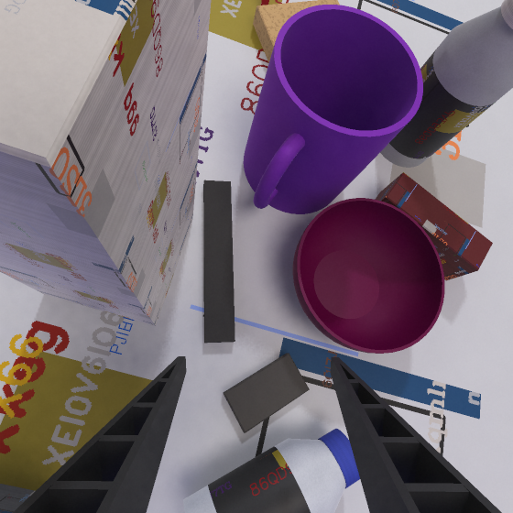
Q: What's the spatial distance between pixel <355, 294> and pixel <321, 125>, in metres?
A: 0.14 meters
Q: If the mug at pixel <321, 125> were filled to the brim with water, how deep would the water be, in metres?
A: 0.11 meters
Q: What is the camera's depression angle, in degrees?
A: 70°
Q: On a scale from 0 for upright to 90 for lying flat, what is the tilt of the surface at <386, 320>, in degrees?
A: 47°
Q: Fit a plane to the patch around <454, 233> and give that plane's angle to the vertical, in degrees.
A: 90°
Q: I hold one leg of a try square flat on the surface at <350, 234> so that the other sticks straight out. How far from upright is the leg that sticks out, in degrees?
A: 43°
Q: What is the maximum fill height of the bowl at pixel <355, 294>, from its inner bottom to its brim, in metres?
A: 0.04 meters
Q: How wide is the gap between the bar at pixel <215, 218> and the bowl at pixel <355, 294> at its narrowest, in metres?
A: 0.04 meters
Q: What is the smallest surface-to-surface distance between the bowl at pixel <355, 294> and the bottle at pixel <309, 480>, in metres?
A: 0.05 meters
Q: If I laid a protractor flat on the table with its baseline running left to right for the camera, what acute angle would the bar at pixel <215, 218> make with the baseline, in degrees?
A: 87°
